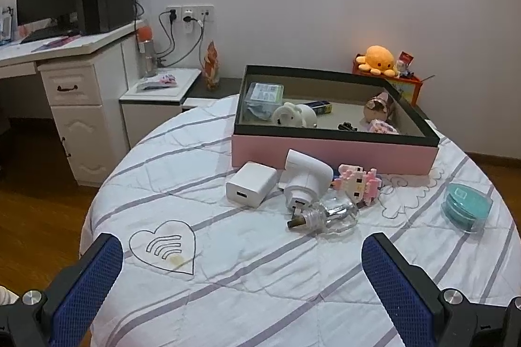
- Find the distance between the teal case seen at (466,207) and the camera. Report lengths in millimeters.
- Depth: 260 millimeters.
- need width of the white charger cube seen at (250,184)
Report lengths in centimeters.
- My estimate is 5.6 centimeters.
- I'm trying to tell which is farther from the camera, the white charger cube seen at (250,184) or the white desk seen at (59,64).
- The more distant is the white desk.
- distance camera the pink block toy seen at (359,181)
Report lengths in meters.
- It's about 0.302 meters away.
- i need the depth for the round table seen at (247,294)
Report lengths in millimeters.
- It's 221 millimeters away.
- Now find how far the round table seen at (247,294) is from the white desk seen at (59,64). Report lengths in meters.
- Around 1.168 meters.
